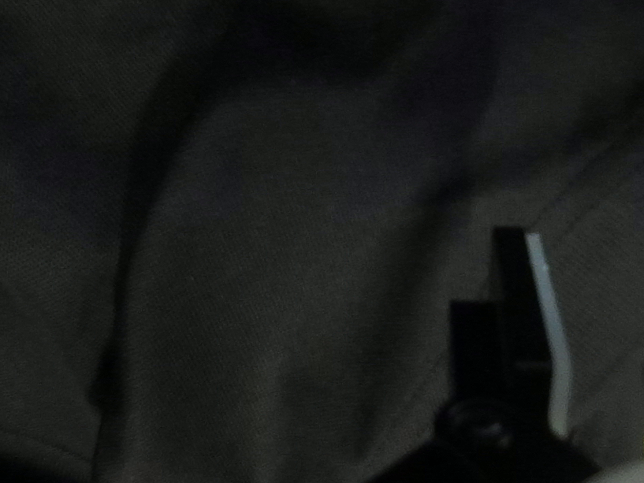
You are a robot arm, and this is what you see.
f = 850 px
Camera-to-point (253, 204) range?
0.171 m
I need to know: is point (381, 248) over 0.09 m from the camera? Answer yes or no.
yes
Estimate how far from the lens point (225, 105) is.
0.166 m
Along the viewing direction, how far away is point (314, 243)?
0.171 m
